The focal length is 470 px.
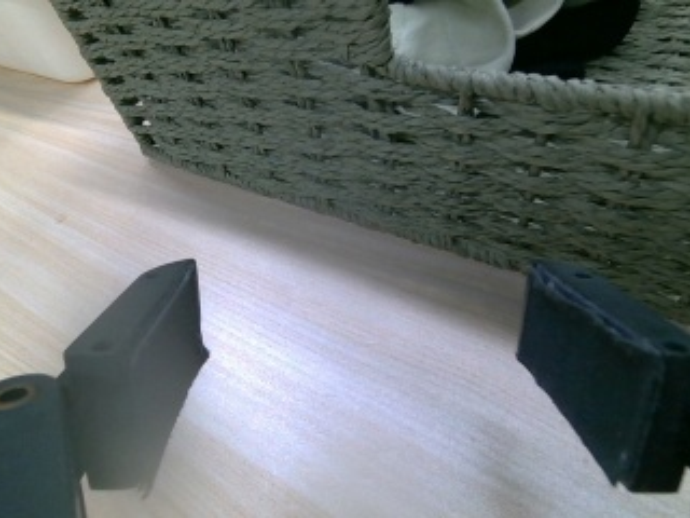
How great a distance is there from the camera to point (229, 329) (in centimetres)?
16.9

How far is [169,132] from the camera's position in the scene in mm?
210

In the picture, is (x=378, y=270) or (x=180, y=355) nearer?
(x=180, y=355)

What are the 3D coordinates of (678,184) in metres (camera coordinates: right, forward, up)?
(0.076, 0.111, 0.017)

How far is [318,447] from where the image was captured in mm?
139

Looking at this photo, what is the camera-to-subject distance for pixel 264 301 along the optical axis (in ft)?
0.571

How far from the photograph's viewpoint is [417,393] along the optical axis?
0.472 ft

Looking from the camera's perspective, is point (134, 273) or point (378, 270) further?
point (134, 273)

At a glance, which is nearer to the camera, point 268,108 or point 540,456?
point 540,456

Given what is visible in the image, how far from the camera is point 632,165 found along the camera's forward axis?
0.113 m

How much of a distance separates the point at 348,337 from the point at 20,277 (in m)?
0.157

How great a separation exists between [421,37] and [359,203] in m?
0.064

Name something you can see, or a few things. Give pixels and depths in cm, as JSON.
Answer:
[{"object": "basket wall", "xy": [466, 162], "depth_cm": 13.8}]

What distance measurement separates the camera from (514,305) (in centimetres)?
15.6

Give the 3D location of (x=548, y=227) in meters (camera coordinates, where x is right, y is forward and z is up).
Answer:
(0.059, 0.140, 0.009)

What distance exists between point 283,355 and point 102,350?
0.319 ft

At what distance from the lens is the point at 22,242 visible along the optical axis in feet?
0.717

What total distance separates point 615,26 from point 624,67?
19 millimetres
